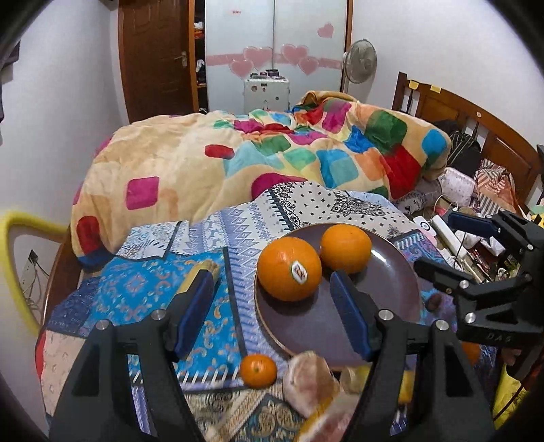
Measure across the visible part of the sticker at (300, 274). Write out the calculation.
True size ~ 1.9 cm
Edge pixels: (291, 265), (306, 280)
Size in pixels = sqrt((306 - 291)**2 + (280 - 265)**2) = 21 px
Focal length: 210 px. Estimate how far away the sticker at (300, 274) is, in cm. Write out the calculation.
Distance = focal length * true size / size in pixels = 210 * 1.9 / 21 = 19.0 cm
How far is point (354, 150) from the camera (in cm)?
59.9
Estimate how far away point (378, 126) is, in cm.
60.8
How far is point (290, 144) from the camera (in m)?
0.61
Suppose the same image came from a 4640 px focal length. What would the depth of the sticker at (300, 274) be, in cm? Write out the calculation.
Distance = focal length * true size / size in pixels = 4640 * 1.9 / 21 = 419.8 cm
